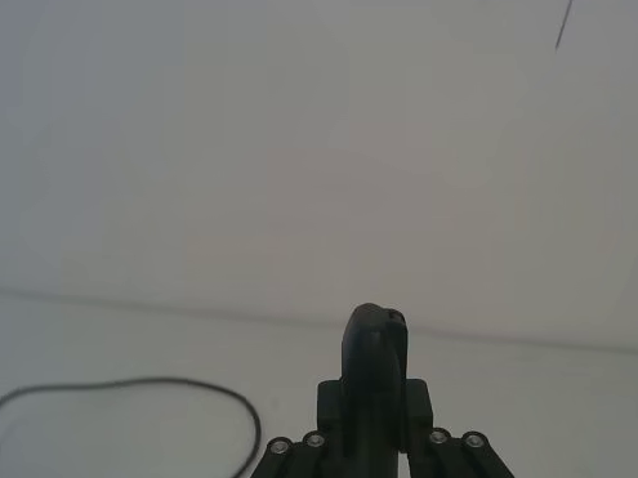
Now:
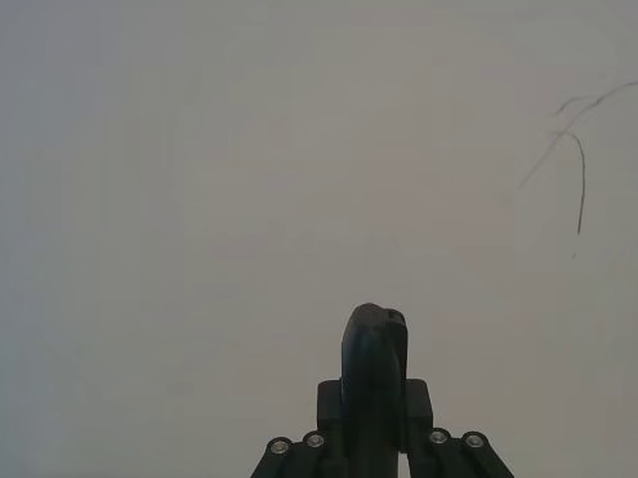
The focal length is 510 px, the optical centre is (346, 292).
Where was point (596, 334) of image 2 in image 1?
[560, 156]
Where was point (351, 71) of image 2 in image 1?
out of view
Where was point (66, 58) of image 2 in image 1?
out of view
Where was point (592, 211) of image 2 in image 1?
[590, 4]
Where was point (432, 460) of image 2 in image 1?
on the gripper
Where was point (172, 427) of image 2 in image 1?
[94, 213]
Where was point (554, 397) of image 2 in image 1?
[503, 221]
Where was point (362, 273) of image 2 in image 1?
[316, 51]
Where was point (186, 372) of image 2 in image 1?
[109, 152]
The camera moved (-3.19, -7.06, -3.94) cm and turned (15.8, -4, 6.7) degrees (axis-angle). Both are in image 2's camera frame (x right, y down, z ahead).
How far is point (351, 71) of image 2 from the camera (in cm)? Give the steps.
Same point in image 1: out of view, so can't triangulate
Depth ≈ 54.6 cm
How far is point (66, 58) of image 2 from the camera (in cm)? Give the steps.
Same point in image 1: out of view, so can't triangulate
Depth ≈ 58.2 cm
